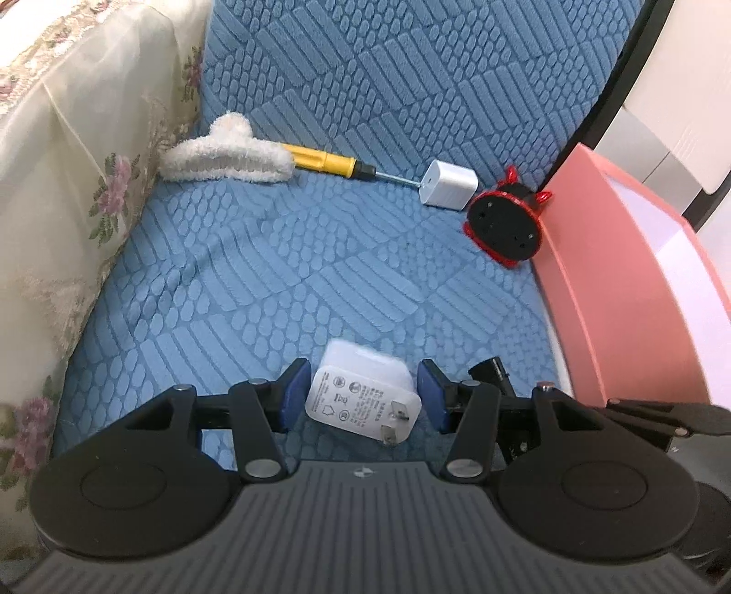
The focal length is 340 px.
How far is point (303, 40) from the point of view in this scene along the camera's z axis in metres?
0.23

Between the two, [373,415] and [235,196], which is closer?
[373,415]

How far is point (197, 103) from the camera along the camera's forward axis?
25.8 cm

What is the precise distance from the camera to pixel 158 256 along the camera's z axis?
0.21m

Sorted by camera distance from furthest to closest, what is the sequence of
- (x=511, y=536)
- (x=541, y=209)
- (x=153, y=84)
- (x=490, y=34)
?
(x=541, y=209) > (x=490, y=34) > (x=153, y=84) > (x=511, y=536)

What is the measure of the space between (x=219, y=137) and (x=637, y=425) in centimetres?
34.9

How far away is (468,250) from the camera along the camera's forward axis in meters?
0.31

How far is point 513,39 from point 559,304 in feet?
0.81

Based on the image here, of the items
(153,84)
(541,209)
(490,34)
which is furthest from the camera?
(541,209)

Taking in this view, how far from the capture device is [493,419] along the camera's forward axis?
8.0 cm

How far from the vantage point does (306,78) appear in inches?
10.00

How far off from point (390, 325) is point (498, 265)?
13.8 centimetres

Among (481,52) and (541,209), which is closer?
(481,52)

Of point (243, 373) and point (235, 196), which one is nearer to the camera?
point (243, 373)

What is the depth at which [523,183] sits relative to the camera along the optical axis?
1.076 ft

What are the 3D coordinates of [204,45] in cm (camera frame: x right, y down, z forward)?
(-14.7, -22.2, 22.5)

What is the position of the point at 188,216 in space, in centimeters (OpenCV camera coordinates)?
(-13.5, -5.6, 23.3)

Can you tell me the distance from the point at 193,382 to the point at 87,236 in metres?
0.11

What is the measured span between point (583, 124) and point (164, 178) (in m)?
0.40

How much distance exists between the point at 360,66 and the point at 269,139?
0.11 meters

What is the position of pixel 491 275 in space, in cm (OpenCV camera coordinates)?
(11.2, -1.4, 29.6)

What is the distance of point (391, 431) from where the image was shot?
0.431ft

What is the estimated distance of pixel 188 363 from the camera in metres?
0.18
